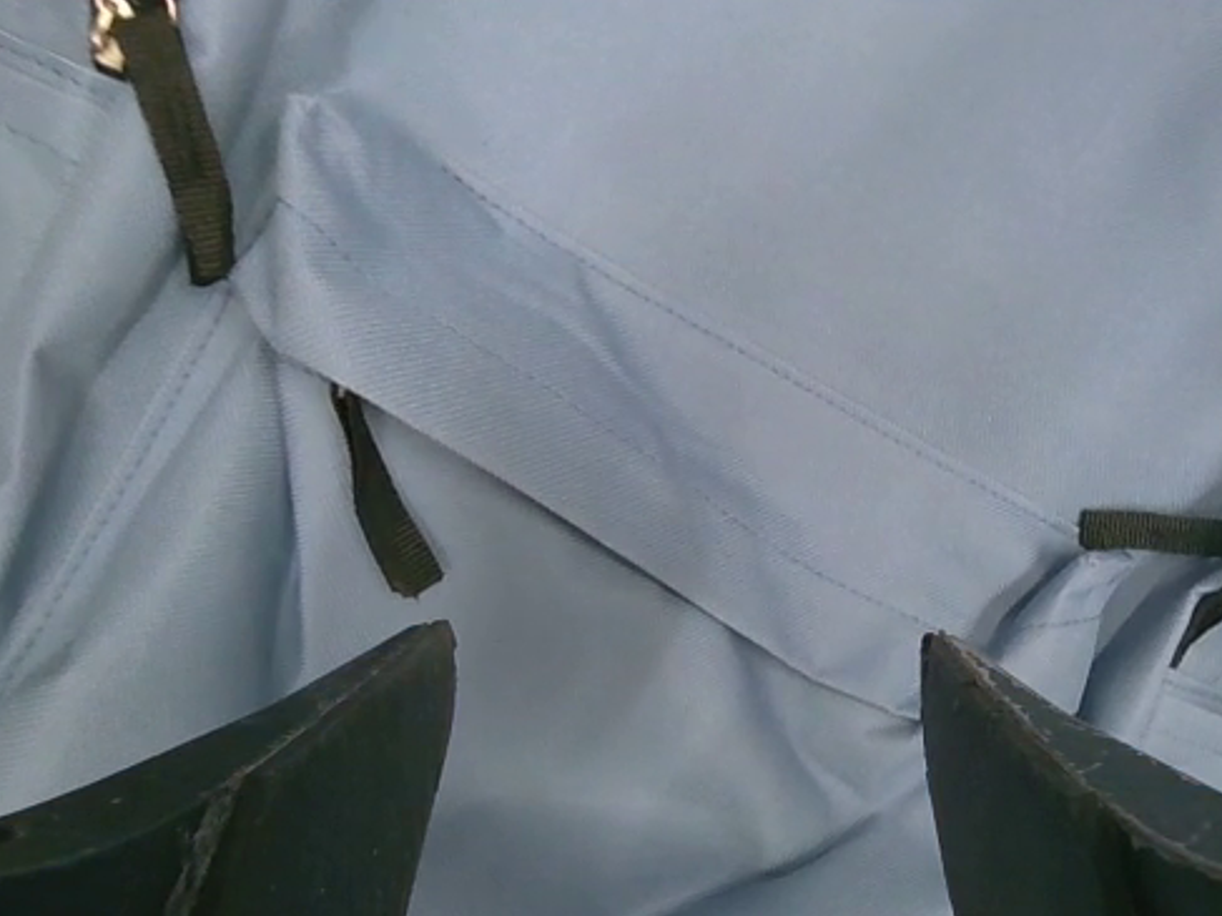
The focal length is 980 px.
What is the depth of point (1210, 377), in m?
0.246
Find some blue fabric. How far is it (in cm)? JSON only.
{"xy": [769, 247], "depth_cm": 23.0}
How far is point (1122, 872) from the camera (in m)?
0.074
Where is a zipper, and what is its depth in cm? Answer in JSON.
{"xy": [134, 33], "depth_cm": 16.6}
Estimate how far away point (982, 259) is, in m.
0.239
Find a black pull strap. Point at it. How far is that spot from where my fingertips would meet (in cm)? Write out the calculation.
Where the fingertips would meet: pixel (684, 654), depth ≈ 14.8 cm
Black pull strap: pixel (397, 540), depth ≈ 19.5 cm
Forward = object depth - fingertip depth = 19.5 - 14.8 = 4.7 cm
Right of the fingertips ≈ -6.0 cm
Down from the fingertips ≈ -1.5 cm
Straight-line distance = sqrt(forward^2 + right^2 + down^2) = sqrt(4.7^2 + (-6.0)^2 + (-1.5)^2) = 7.8 cm
